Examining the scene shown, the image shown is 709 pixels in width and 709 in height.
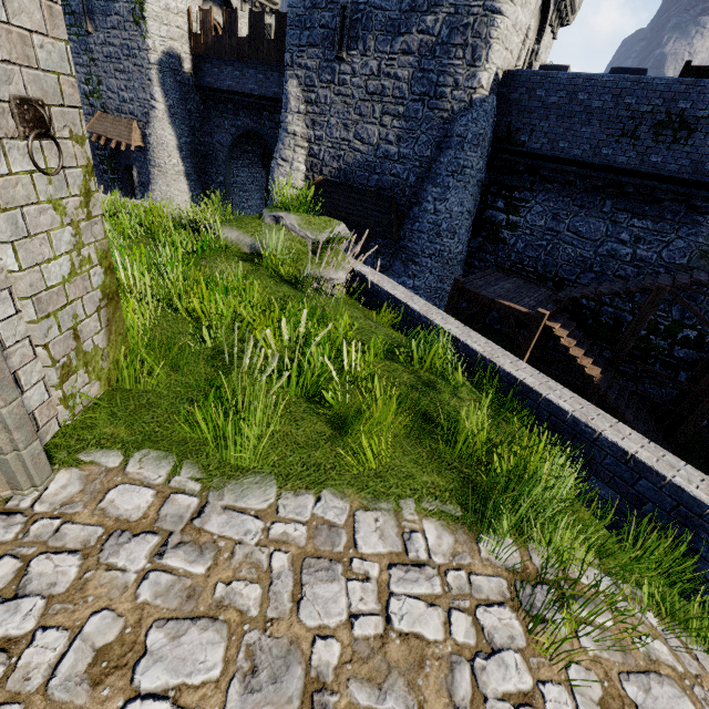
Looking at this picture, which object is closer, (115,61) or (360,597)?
(360,597)

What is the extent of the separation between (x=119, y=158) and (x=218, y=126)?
8.94 meters

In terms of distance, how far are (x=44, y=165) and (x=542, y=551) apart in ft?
14.6

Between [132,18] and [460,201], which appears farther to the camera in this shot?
[132,18]

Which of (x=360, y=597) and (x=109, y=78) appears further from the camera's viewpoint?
(x=109, y=78)

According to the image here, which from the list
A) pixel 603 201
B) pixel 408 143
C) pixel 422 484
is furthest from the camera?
pixel 408 143

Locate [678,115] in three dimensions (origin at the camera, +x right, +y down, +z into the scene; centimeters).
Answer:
(1027, -757, 1123)

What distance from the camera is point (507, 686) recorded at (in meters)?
2.01

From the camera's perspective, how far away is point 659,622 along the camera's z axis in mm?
2631

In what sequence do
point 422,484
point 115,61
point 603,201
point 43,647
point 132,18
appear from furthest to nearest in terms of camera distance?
point 115,61 → point 132,18 → point 603,201 → point 422,484 → point 43,647

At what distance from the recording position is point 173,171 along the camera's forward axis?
23953 millimetres

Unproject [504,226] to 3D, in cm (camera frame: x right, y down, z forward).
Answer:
(680, -580, 1606)

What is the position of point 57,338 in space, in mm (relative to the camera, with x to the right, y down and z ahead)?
(-2265, -122, 2699)

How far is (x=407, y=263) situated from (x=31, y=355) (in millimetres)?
15633

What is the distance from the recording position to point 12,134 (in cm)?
212

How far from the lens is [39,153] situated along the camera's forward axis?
2314 mm

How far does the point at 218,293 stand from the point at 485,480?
4.02 meters

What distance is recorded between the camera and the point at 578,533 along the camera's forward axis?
9.20ft

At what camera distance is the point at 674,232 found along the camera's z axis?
12469mm

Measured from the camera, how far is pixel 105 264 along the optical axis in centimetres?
311

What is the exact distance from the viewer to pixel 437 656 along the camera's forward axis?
81.7 inches

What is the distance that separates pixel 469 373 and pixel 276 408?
344 centimetres

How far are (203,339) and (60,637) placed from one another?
3.09 m
